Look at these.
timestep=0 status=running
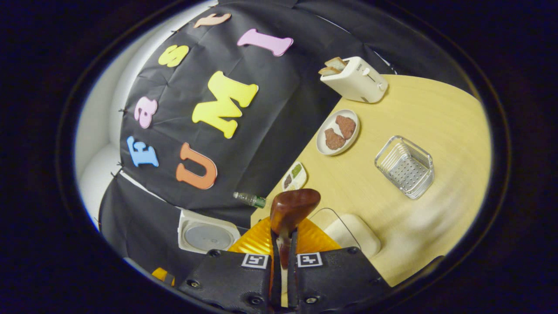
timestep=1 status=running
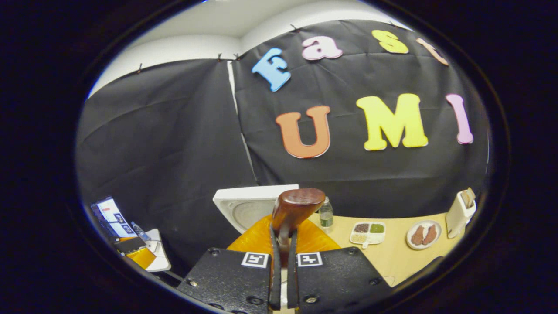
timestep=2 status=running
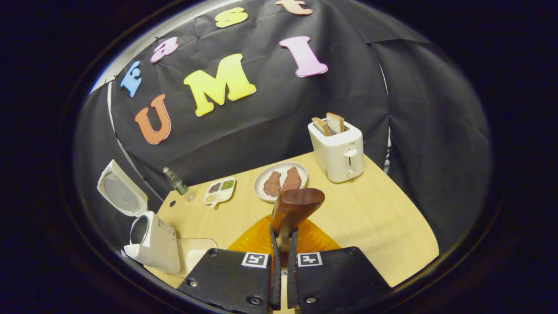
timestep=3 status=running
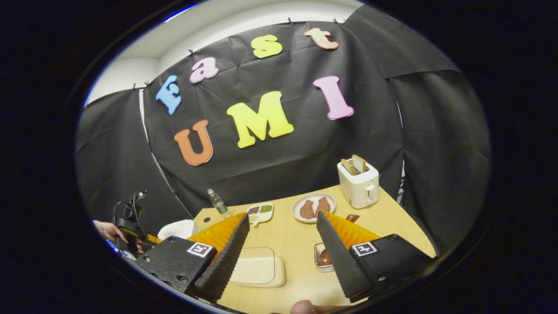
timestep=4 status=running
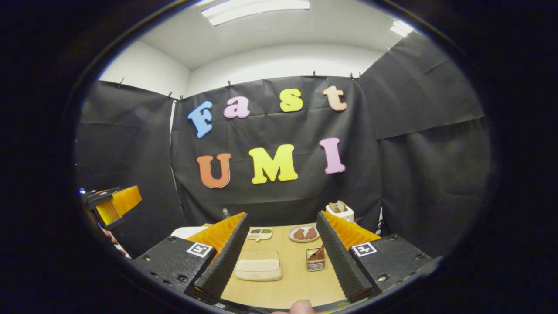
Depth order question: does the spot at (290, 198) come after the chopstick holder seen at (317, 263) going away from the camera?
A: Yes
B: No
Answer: A
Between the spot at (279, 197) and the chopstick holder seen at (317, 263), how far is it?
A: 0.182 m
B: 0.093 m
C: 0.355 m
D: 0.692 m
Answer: D
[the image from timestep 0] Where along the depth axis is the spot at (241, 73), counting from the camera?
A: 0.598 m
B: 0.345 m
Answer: A
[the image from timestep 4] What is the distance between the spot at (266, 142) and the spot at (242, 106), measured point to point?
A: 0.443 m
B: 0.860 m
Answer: A
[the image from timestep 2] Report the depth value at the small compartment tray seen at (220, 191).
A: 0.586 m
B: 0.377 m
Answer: A
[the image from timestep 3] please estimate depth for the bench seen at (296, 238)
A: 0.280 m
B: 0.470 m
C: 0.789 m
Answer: B
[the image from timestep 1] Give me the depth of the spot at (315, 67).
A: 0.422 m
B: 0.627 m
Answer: B
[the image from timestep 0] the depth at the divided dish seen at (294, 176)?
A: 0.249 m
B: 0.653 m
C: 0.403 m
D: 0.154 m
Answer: B
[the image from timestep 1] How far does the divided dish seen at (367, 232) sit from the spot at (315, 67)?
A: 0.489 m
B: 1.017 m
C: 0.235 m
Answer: B
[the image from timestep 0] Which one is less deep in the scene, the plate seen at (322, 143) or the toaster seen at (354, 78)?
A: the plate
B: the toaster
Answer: B
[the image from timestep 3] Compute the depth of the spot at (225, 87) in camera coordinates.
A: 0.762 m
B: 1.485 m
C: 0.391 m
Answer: A
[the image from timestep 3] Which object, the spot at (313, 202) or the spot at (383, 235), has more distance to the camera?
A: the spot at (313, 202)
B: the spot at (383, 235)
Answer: A
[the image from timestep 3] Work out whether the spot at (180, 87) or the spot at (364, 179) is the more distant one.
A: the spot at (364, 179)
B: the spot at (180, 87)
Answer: B
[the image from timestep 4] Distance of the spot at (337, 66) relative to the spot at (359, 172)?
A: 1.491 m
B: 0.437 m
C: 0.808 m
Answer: A
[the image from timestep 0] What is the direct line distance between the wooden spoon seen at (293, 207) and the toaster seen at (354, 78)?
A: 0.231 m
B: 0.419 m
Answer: B
